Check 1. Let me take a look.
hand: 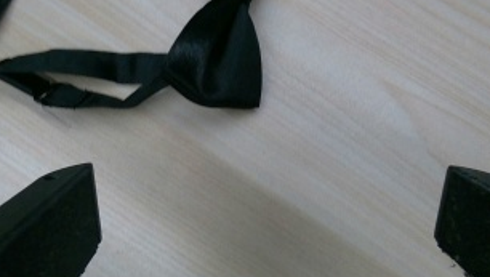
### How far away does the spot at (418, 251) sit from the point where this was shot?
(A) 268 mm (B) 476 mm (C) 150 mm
C

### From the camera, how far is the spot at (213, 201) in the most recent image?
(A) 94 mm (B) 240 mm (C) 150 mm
C

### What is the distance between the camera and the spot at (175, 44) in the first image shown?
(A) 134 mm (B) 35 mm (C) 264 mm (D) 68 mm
A

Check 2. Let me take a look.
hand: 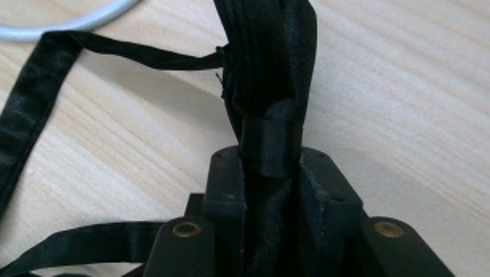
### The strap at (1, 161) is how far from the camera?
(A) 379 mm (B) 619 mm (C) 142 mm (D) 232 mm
C

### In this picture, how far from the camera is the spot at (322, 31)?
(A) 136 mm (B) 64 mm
A

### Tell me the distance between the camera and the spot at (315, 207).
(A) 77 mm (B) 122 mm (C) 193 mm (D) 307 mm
A

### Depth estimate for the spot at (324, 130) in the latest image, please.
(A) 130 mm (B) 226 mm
A

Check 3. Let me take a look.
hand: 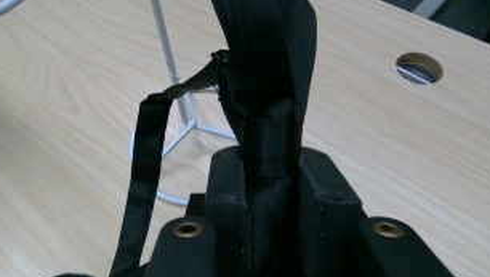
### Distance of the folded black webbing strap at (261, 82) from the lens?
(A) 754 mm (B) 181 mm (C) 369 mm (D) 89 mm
D

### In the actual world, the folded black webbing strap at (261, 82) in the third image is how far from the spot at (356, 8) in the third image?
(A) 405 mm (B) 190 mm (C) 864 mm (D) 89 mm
A

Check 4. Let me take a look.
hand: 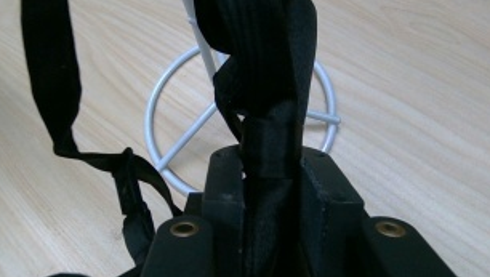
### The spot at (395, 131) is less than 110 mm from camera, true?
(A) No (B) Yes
A

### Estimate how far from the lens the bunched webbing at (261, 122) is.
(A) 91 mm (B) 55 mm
A

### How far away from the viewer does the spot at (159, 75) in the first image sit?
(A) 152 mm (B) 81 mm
A

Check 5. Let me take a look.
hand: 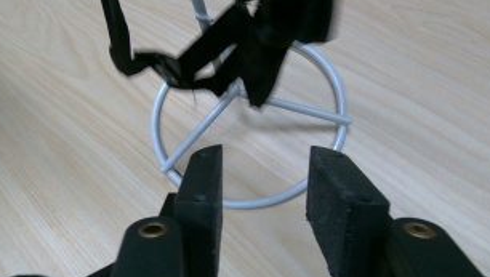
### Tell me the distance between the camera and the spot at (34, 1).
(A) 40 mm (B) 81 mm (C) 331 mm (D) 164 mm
C

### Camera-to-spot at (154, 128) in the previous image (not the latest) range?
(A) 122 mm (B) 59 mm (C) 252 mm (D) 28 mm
C

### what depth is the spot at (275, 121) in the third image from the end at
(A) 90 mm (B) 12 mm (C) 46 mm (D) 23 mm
A

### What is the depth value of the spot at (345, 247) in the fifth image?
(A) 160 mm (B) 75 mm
B

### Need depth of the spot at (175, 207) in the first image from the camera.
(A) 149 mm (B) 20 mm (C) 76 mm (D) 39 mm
A

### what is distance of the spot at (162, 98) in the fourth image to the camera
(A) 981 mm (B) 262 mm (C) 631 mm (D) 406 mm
B

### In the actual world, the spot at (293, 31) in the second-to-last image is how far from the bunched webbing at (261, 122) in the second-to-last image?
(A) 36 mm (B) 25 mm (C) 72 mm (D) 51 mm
B

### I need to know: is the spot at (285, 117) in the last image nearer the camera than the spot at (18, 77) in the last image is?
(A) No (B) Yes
B

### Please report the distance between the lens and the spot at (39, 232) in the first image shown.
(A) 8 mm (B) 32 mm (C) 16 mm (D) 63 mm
D

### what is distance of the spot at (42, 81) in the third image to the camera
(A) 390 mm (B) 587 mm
A

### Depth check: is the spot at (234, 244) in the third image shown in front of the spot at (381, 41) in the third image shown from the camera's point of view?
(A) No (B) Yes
B

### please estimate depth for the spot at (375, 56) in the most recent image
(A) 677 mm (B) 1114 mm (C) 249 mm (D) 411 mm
C

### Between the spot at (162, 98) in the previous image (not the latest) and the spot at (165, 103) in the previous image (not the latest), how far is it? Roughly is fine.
5 mm

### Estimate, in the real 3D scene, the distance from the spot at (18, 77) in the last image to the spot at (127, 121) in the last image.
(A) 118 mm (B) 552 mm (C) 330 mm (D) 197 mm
A

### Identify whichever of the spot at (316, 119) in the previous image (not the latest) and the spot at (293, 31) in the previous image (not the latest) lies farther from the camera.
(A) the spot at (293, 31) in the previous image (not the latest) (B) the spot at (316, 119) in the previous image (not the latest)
B

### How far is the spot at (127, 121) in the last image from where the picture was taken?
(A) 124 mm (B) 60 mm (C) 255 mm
C

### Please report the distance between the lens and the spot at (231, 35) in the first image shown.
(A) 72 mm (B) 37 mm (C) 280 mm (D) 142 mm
D

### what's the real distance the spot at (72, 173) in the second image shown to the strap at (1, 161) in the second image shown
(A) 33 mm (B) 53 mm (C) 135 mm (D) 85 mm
A

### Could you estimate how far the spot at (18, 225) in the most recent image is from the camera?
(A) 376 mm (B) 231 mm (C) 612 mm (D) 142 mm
B

